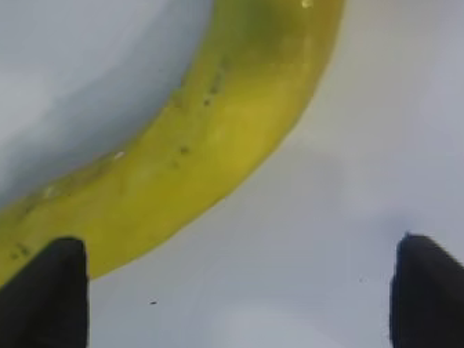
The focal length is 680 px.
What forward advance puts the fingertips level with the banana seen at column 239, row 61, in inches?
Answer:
2.4
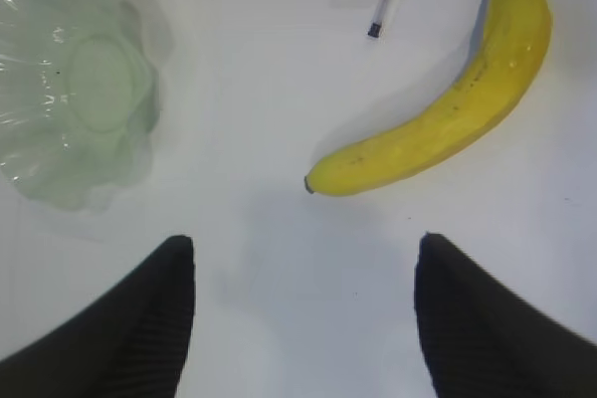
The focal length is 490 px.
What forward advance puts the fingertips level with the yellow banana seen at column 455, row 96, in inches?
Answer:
6.8
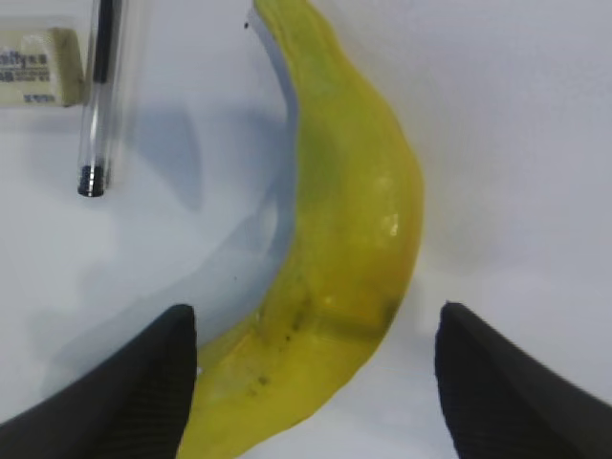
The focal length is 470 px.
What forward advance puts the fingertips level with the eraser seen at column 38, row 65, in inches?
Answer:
1.7
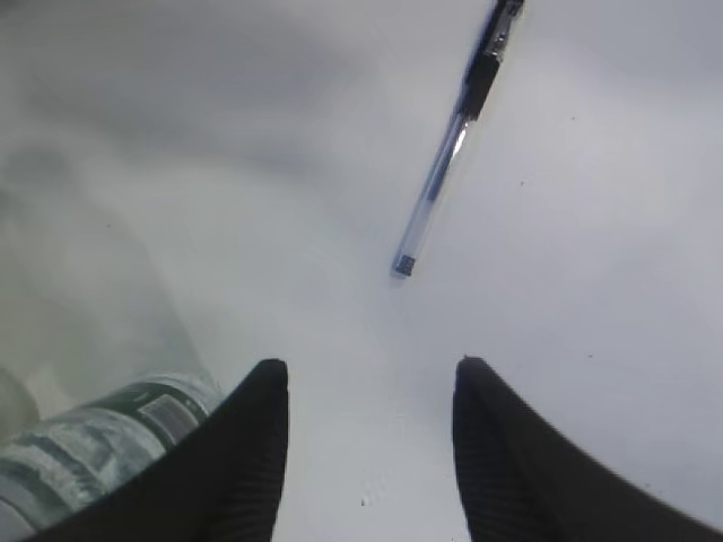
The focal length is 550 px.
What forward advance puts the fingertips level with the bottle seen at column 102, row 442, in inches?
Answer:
1.3
